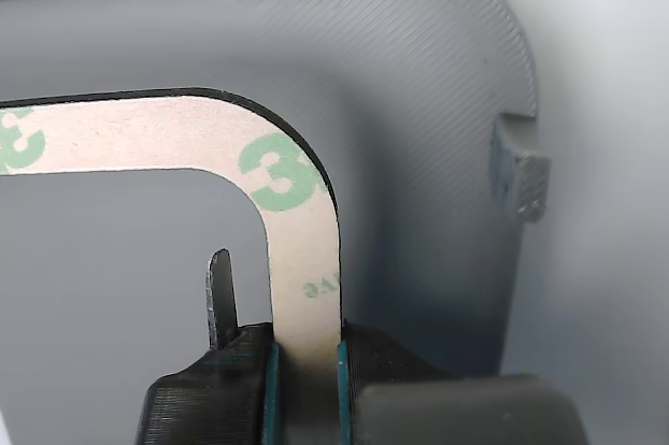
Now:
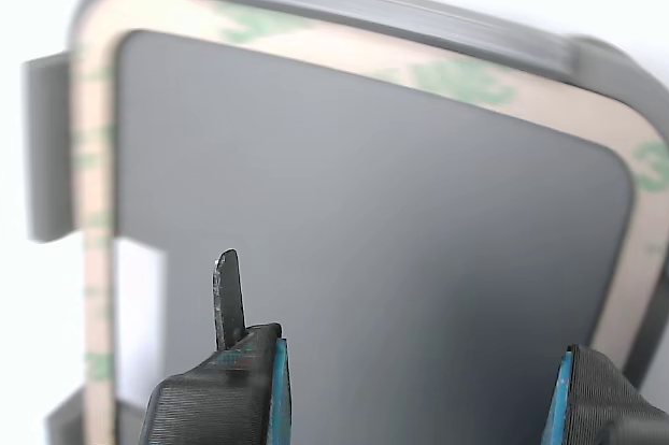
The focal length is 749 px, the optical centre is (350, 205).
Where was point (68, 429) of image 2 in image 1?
out of view
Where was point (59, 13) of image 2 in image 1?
out of view
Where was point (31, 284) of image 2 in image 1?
out of view
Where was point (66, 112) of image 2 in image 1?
out of view
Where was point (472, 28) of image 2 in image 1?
out of view
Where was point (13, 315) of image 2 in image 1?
out of view
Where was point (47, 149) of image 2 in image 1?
out of view
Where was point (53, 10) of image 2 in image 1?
out of view
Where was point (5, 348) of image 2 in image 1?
out of view
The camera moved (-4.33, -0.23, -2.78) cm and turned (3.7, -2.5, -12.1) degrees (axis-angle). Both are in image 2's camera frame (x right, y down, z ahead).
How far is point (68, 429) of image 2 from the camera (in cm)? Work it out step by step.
Match in image 1: out of view, so can't triangulate
Depth ≈ 24.4 cm
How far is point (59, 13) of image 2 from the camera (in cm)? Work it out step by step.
Match in image 1: out of view, so can't triangulate
Depth ≈ 23.8 cm
